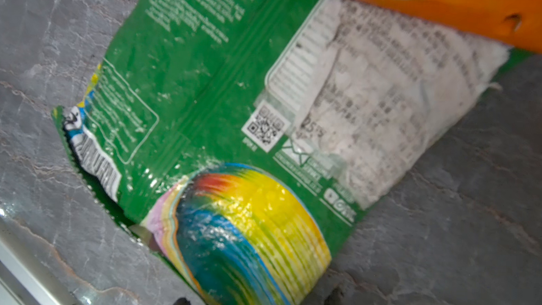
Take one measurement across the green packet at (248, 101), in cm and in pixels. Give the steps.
Physical size ≈ 11.1 cm
Endpoints: (135, 8), (372, 203)
Apparent size = sqrt((372 - 135)^2 + (203 - 8)^2) = 307 px
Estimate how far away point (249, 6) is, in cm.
7.8
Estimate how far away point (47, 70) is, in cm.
12.6
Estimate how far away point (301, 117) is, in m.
0.07
